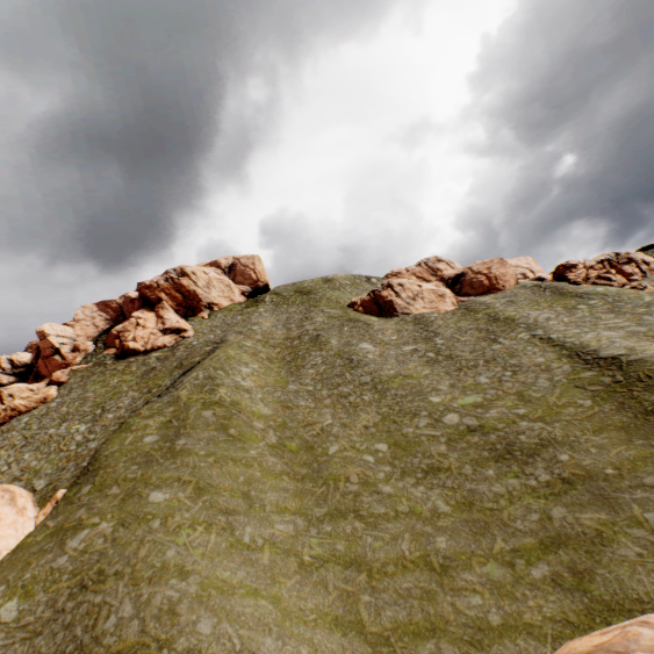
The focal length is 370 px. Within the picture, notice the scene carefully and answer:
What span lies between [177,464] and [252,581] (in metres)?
10.9

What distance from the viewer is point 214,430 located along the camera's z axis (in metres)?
28.0

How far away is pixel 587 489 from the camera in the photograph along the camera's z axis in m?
17.9

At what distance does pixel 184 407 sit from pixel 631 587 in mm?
29304

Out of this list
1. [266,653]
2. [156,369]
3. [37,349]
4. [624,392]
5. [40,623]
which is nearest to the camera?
[266,653]

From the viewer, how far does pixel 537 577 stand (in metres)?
14.7

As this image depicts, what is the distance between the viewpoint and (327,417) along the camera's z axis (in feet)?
102

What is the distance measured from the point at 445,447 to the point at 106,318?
229 ft

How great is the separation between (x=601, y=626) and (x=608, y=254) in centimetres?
5435

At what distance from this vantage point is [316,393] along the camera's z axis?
3594 cm

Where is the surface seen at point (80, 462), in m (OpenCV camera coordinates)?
(-23.72, 13.19, 35.13)

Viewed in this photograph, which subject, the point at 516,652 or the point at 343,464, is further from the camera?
the point at 343,464

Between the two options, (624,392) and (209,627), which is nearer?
(209,627)

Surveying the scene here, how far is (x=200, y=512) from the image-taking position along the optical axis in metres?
19.4

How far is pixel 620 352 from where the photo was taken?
89.8ft

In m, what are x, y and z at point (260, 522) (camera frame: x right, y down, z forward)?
(-3.53, 10.43, 19.37)

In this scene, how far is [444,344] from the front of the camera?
41.0 meters

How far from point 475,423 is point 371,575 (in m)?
13.5

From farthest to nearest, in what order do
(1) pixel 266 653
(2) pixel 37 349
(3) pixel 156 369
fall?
(2) pixel 37 349 → (3) pixel 156 369 → (1) pixel 266 653

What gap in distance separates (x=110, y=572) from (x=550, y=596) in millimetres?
18144

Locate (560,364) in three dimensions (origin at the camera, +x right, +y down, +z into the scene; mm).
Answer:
(18571, 3055, 29660)

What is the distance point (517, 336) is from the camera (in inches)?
1448

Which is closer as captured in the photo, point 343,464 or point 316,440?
point 343,464
